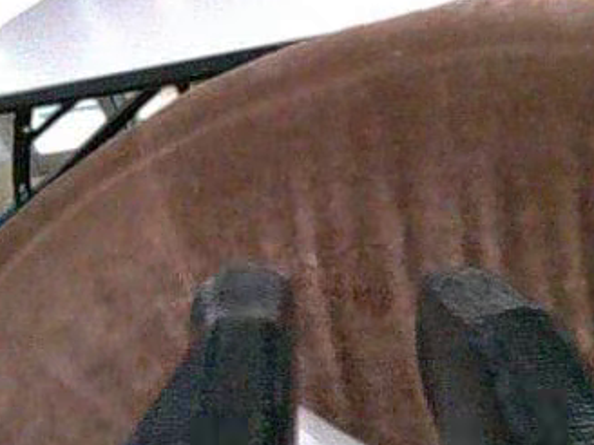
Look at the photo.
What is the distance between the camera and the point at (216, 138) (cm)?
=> Around 55.3 cm.
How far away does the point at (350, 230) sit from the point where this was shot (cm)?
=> It's 51.0 cm away.
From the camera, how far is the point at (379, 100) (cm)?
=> It's 50.6 cm away.
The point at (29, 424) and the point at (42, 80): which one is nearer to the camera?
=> The point at (29, 424), by the look of it.
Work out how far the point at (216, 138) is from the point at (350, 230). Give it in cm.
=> The distance is about 12.7 cm.
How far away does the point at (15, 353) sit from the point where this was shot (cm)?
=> Estimated at 52.7 cm.
